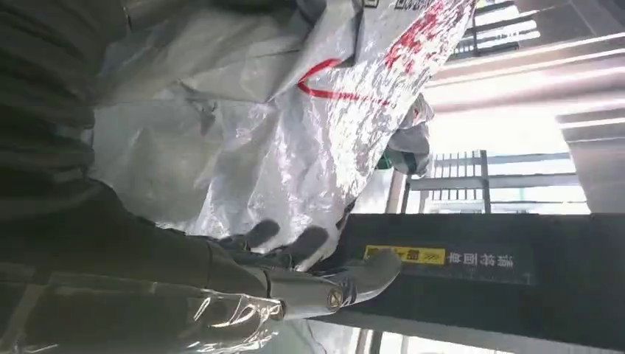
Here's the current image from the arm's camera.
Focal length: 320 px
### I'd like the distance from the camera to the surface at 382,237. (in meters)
0.399 m

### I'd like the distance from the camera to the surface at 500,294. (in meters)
0.299 m

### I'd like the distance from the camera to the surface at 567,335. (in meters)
0.258 m

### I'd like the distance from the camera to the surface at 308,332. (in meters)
0.545 m

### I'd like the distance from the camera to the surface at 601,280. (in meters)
0.280 m

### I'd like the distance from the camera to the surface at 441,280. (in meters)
0.330 m

